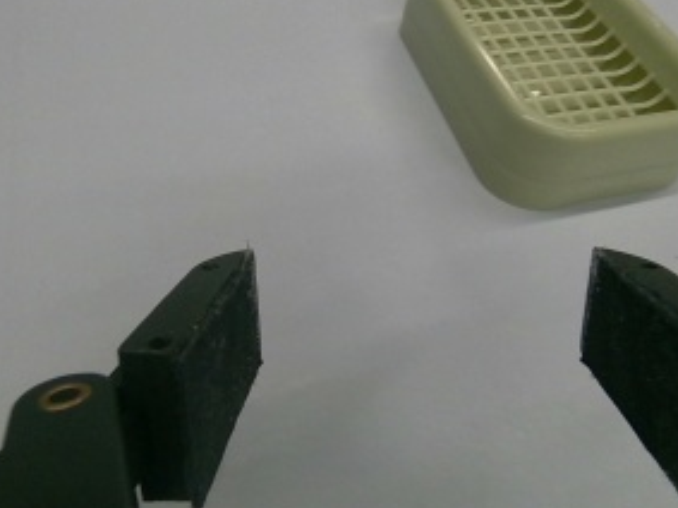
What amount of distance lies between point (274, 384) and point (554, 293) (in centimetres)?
8.9

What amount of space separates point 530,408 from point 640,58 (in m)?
0.148

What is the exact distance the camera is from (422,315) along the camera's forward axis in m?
0.151

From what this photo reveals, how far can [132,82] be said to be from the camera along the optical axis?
204mm

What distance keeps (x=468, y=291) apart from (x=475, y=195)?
0.131ft

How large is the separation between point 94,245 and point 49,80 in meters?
0.084

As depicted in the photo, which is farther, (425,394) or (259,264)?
(259,264)

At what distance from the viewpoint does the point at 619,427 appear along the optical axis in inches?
5.28

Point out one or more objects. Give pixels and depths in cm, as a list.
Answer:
- dish (566, 80): 19.3 cm

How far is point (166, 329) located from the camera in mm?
73

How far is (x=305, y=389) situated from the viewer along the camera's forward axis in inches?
5.41

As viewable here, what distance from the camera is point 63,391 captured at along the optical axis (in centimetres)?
6.9

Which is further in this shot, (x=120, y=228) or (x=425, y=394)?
(x=120, y=228)

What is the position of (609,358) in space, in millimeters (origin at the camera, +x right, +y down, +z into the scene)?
(48, 19, 90)

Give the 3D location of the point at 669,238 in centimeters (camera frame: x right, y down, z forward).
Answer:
(11.4, -0.5, 17.2)

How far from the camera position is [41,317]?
0.146 m

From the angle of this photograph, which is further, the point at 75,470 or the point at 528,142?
the point at 528,142

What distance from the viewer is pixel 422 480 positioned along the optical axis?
12.5 cm
